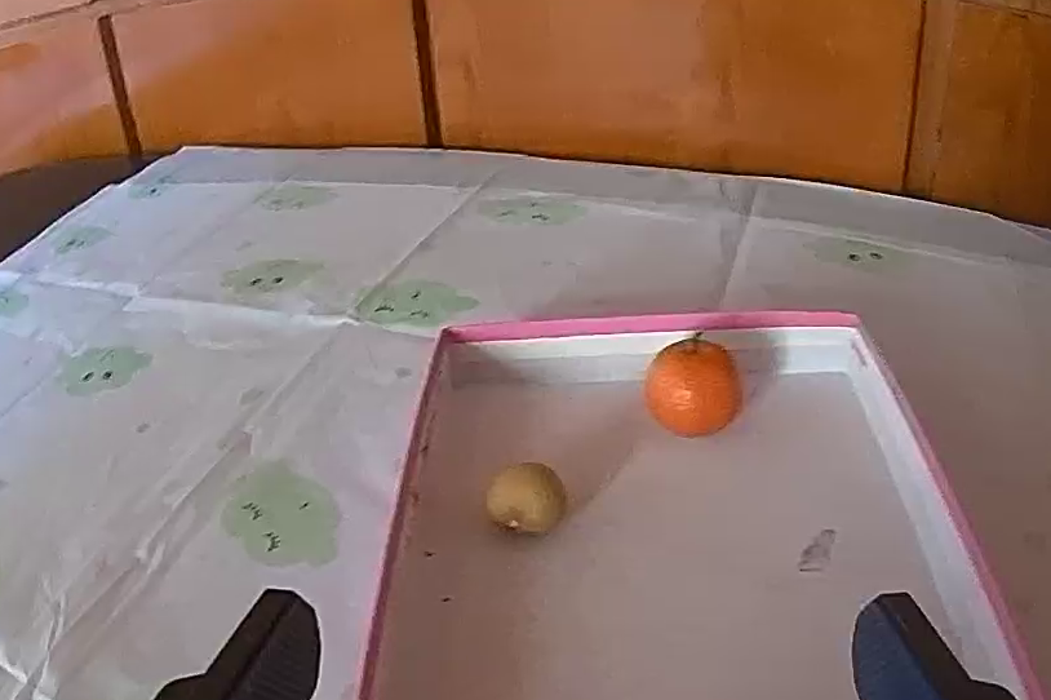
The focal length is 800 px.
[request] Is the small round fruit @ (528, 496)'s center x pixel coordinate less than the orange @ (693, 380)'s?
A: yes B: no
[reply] A
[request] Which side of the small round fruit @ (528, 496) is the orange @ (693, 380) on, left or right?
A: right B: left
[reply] A
